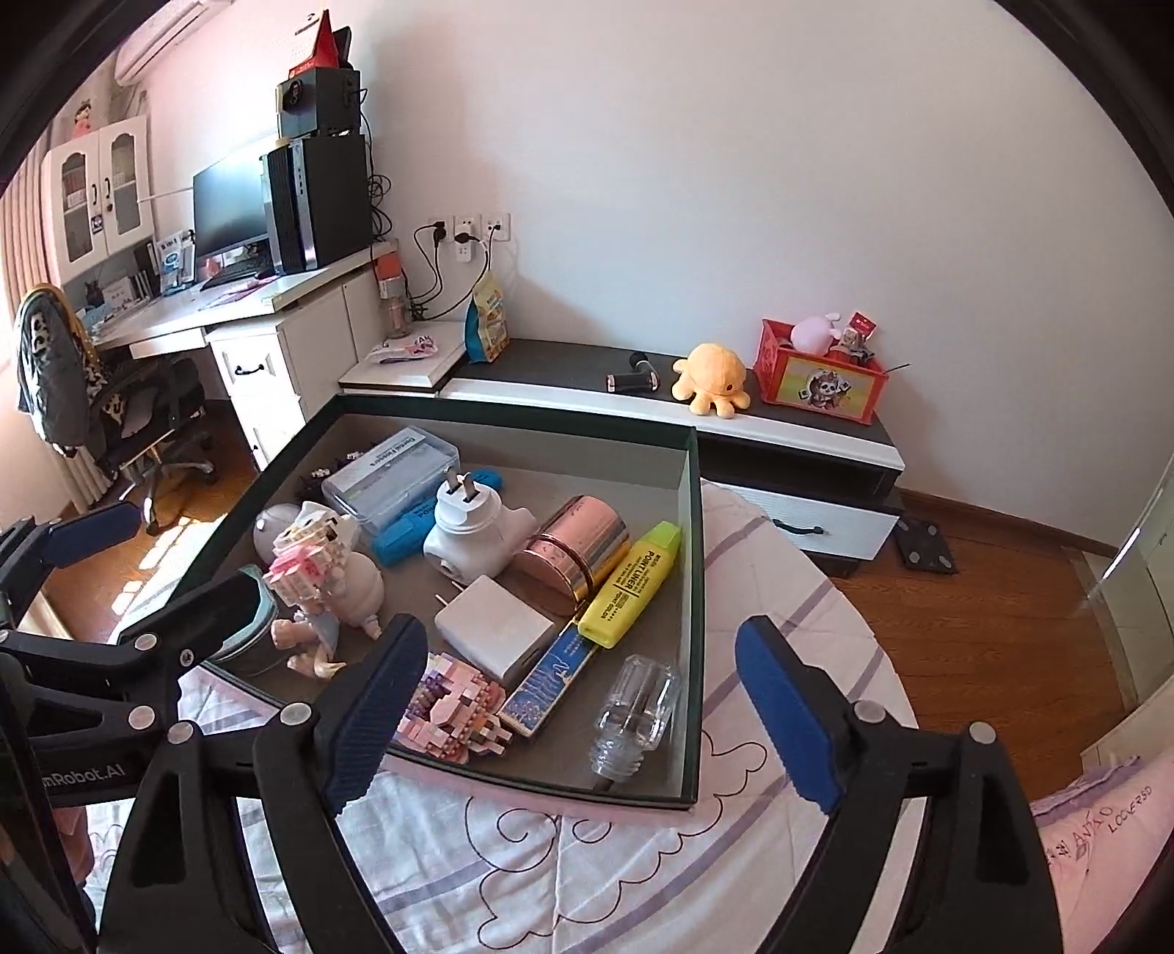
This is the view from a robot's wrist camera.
<question>Report the point-to-point distance between the orange plush octopus near (x=711, y=372) and the box near (x=829, y=385). Write numbers in words.</question>
<answer>thirty-three centimetres</answer>
<question>Does the yellow highlighter near (x=637, y=577) fit in 4.7 centimetres of space side to side? (yes/no)</question>
<answer>yes</answer>
<question>Of the yellow highlighter near (x=637, y=577) and the box near (x=829, y=385), which one is farther from the camera?</question>
<answer>the box</answer>
<question>What's the depth to the orange plush octopus near (x=711, y=372)? Write numbers in words.</question>
<answer>ninety-seven centimetres</answer>
